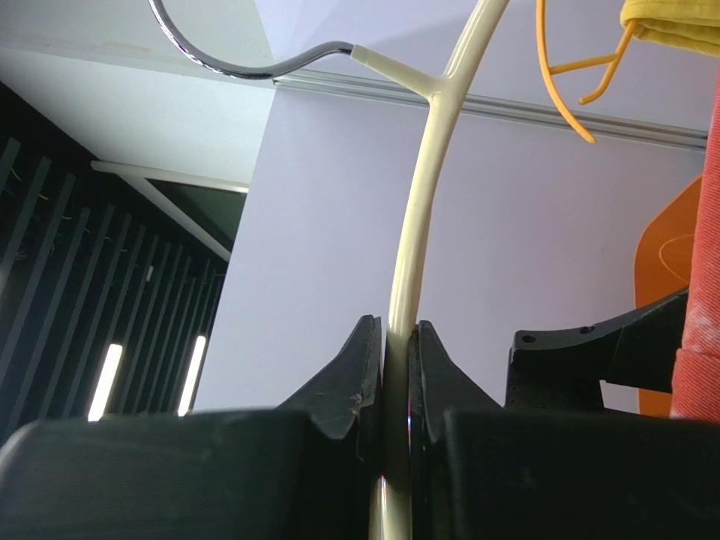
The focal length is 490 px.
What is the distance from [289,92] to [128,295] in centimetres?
189.2

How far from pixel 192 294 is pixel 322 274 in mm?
2351

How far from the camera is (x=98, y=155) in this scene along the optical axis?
6.909 ft

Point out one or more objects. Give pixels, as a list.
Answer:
- hook (246, 72)

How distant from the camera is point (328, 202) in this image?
1.009m

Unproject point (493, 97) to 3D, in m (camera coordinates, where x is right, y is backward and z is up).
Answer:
(0.291, -1.023, 0.373)

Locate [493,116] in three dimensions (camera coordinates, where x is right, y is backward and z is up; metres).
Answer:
(0.294, -1.039, 0.338)

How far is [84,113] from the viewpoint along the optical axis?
1.759 m

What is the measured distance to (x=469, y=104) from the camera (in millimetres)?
1026

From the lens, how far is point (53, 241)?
2.099 m

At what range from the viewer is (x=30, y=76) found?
5.225 ft

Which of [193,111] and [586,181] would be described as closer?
[586,181]

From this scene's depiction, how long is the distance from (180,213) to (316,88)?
6.131 feet

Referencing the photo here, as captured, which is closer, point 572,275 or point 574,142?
point 572,275

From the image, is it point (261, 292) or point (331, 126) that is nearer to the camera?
point (261, 292)

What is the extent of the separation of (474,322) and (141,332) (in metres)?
2.285

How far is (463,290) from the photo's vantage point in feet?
3.107

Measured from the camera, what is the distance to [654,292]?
0.813 metres
